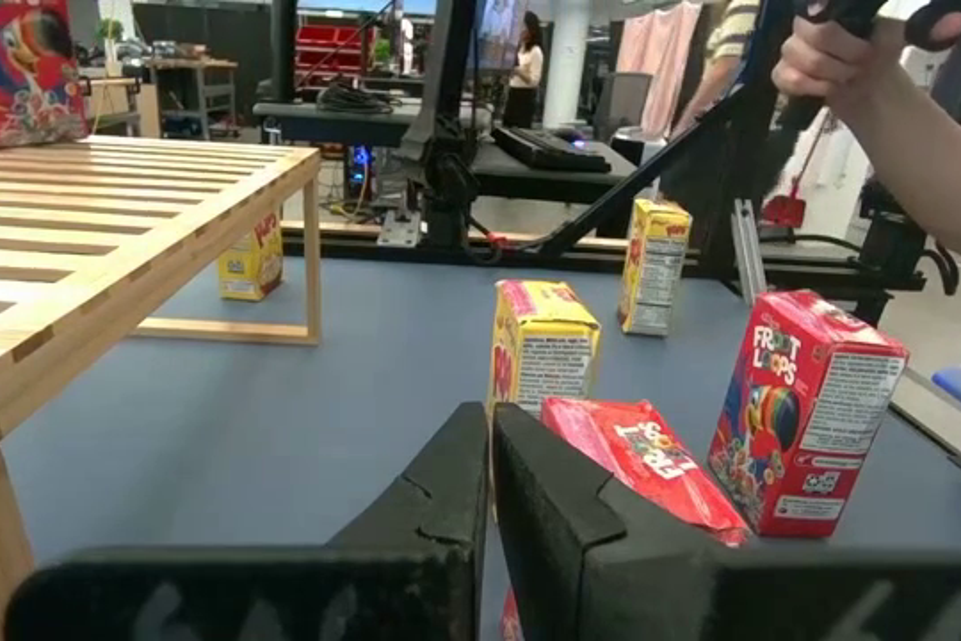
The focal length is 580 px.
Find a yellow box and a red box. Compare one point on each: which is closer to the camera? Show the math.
Yellow box: at (659, 221), depth: about 53.0 cm
Red box: at (817, 371), depth: about 28.8 cm
Compare the depths: 28.8 < 53.0
Closer to the camera: red box
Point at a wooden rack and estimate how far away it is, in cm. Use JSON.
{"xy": [34, 243], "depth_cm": 20.2}
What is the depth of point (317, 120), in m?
1.136
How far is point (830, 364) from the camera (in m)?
0.282
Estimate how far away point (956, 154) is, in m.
0.439
